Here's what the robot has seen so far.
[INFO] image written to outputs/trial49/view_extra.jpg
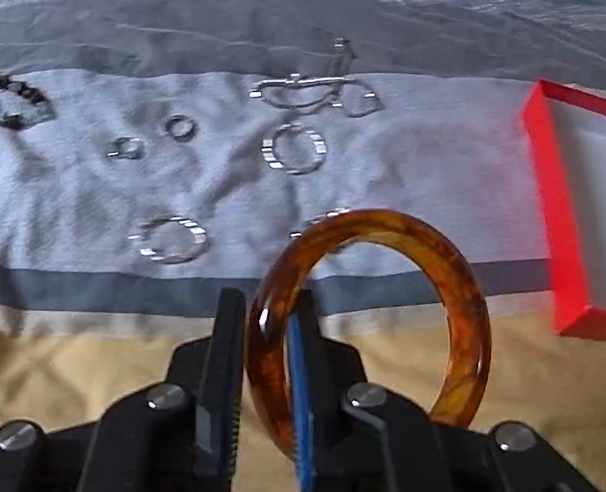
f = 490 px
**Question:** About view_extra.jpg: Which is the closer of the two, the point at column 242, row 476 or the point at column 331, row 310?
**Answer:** The point at column 242, row 476, I think.

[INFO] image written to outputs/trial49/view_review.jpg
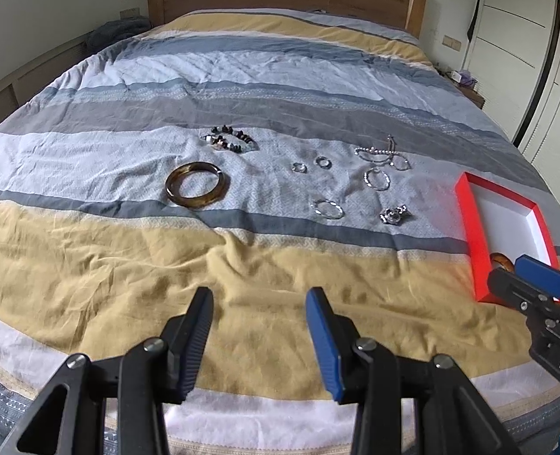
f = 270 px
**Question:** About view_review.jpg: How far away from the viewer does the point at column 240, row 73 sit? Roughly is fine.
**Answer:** I'd say 63cm.

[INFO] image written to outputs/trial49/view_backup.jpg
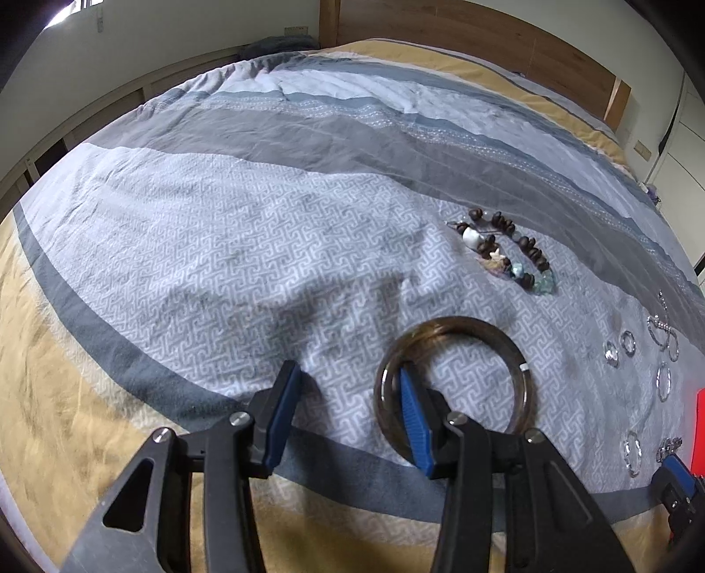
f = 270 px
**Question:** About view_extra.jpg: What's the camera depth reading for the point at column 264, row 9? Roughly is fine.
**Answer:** The camera is 43cm from the point at column 264, row 9.

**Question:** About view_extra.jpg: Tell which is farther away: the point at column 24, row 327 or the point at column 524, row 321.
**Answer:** Farther: the point at column 524, row 321

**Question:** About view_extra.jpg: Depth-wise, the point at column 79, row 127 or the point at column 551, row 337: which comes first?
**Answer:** It's the point at column 551, row 337.

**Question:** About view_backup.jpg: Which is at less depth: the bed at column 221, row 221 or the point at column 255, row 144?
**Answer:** The bed at column 221, row 221 is closer to the camera.

